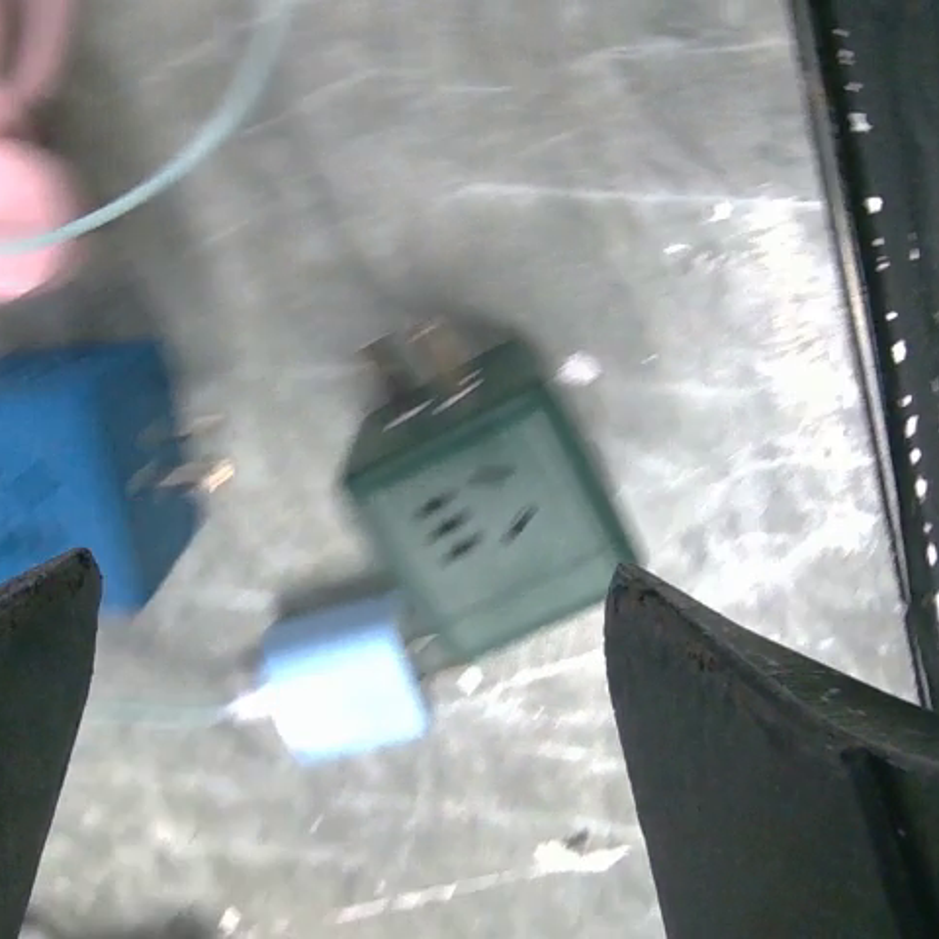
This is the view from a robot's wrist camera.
the plug at (472, 480) left/right of gripper:
right
the plug at (472, 480) depth along approach from the gripper tips (m):
0.04
sideways move to the blue cube socket at (28, 445) (m; count left as positive):
0.08
end effector to the blue cube socket at (28, 445) axial (m):
0.05
